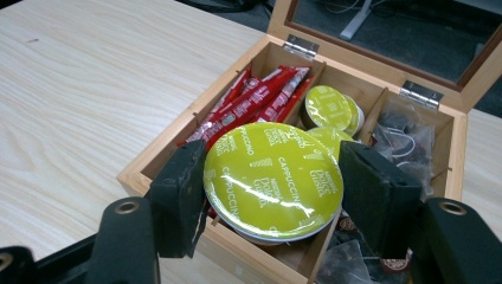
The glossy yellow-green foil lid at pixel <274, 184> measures 4.5 cm across.
